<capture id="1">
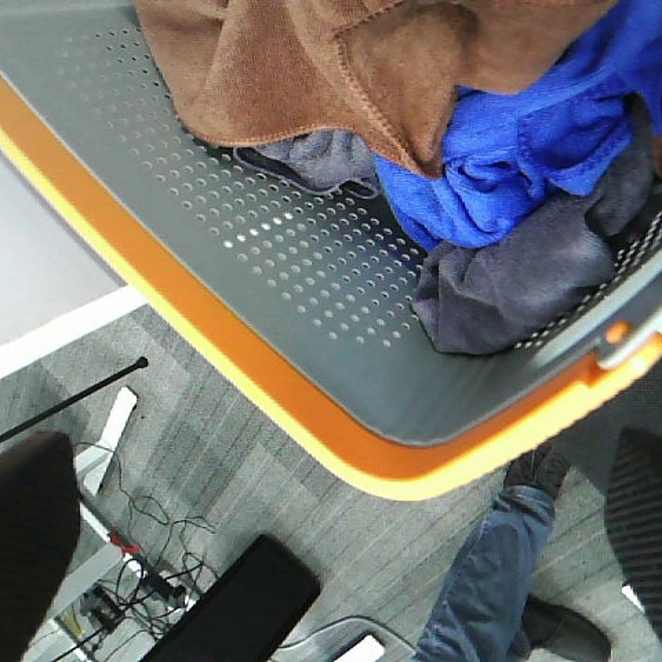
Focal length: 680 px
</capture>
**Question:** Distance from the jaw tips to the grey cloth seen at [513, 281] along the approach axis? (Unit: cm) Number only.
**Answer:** 18.1

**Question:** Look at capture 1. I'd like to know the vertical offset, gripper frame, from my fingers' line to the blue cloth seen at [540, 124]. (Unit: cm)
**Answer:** up by 4.0

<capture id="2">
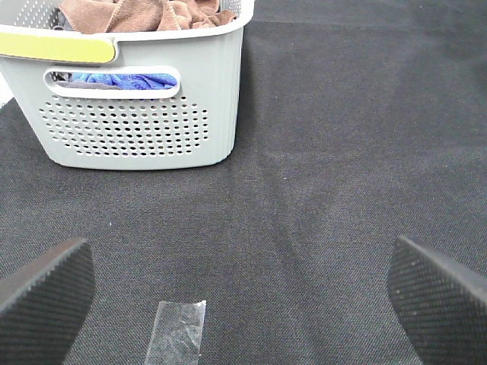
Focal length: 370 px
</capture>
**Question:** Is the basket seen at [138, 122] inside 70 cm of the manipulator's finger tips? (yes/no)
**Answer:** yes

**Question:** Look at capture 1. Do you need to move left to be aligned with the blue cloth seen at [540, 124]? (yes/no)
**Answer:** no

